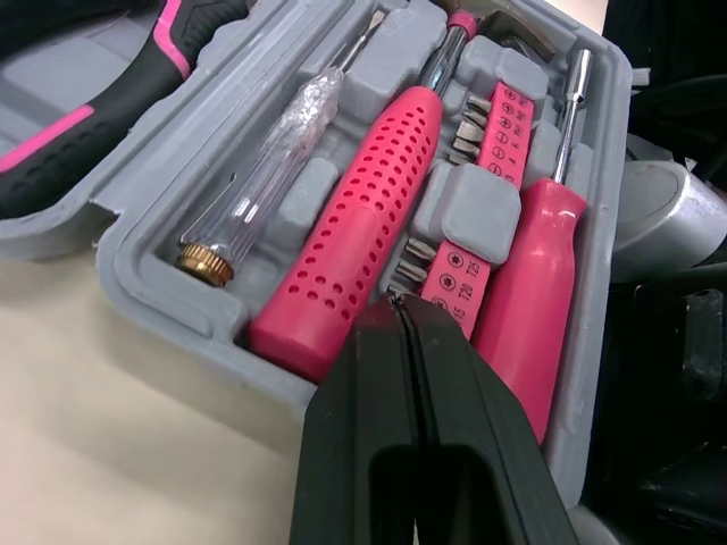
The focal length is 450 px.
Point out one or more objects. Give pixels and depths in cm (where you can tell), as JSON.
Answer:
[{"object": "pink screwdriver", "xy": [534, 294], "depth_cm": 12.0}, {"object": "clear-handled screwdriver", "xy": [285, 136]}, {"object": "bit strip", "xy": [494, 148], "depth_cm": 14.5}]

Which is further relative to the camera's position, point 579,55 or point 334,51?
point 579,55

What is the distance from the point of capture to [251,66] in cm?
12.6

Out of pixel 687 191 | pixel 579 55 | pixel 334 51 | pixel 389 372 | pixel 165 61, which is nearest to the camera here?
pixel 389 372

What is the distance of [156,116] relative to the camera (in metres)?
0.112

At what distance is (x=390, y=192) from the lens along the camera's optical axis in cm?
12.3

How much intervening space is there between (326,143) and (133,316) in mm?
75

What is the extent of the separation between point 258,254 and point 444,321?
55 millimetres

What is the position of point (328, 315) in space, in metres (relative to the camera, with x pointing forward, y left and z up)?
(0.102, 0.007, -0.010)

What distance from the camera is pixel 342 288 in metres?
0.107

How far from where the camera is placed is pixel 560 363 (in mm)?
116

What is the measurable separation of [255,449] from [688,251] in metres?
0.258

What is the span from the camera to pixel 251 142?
0.121m

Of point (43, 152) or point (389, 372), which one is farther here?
point (43, 152)

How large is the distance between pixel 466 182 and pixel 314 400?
0.086m

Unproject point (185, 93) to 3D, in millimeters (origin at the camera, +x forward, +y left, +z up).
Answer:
(117, 46, 47)

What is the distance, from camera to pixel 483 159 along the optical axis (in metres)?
0.142

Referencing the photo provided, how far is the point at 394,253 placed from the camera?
4.88 inches
